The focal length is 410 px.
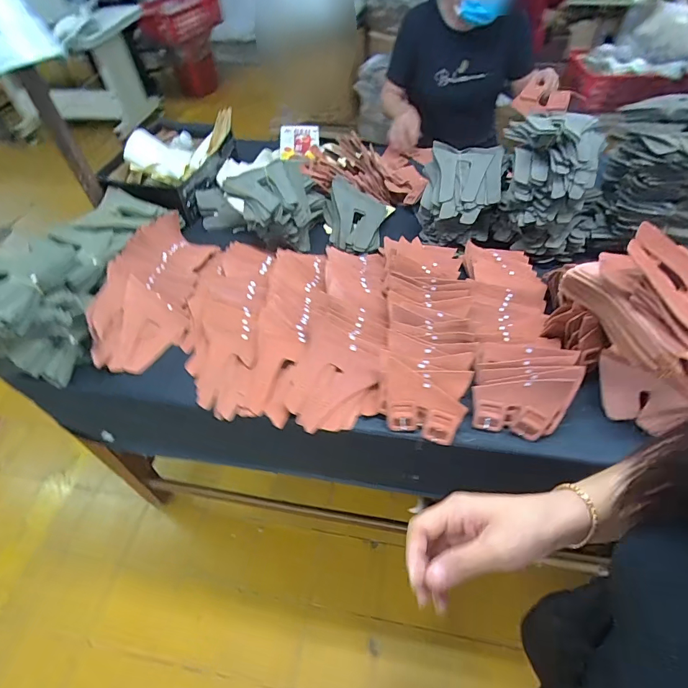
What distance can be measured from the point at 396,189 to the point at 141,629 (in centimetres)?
141.7

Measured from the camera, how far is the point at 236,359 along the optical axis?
771 millimetres

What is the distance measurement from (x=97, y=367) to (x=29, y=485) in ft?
3.425

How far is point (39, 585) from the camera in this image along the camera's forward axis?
4.143 ft

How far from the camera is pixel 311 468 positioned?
850 millimetres

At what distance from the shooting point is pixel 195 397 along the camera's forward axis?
2.436ft

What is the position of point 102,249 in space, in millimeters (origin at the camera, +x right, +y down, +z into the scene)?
(-490, -193, 837)

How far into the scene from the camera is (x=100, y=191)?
1.002m

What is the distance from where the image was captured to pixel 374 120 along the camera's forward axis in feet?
7.913

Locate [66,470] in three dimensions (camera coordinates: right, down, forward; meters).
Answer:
(-0.979, 0.445, 1.451)

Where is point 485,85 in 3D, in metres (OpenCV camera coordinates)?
(0.457, -0.832, 1.325)

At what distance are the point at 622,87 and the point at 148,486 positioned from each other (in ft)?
9.183

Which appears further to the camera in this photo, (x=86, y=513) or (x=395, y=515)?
(x=86, y=513)

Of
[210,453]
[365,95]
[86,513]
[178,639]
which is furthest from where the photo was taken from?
[365,95]

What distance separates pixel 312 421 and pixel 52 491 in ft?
4.056

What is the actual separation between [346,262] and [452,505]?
633 mm

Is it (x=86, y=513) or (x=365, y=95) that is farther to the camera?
(x=365, y=95)

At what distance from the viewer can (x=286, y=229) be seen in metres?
0.913

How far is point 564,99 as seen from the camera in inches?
42.06

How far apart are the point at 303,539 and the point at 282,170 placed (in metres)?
1.069

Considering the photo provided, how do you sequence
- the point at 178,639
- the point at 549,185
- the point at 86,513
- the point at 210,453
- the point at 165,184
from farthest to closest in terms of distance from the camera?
the point at 86,513 > the point at 178,639 > the point at 165,184 > the point at 210,453 > the point at 549,185

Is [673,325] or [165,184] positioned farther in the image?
[165,184]

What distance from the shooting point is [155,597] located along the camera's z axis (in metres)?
1.229
